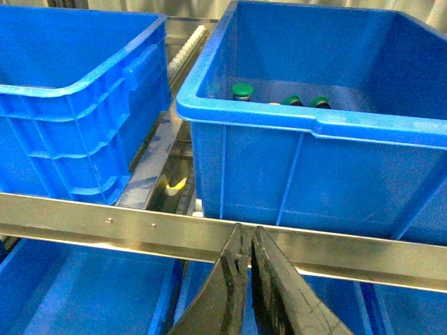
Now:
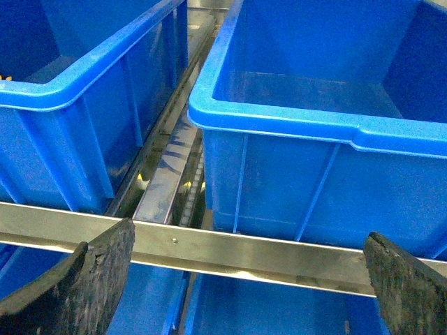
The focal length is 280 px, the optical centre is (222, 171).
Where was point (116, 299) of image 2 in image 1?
on the gripper
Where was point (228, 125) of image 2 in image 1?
[208, 118]
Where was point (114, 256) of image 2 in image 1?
on the gripper
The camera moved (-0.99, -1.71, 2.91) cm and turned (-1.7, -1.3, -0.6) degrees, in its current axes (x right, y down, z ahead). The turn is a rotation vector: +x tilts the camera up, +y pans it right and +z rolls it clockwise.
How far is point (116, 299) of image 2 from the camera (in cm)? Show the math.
In image 1: it moves with the camera, so can't triangulate
Depth by eye ≈ 8.3 cm
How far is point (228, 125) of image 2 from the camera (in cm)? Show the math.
In image 1: (208, 118)
Lens distortion: small
Without the rotation = (208, 118) rotated by (1.7, 1.3, 0.6) degrees = (215, 109)
Disparity in y = 109 − 125 = -16 px
Pixels from centre = 109 − 171 = -62 px
Depth = (focal length × move down − pixels from centre × move ahead) ÷ disparity = (280 × (-1.71) − (-62) × 2.91) ÷ (-16) = (-478.8 − (-180.42)) ÷ (-16) = -298.38 ÷ (-16) = 18.6 cm
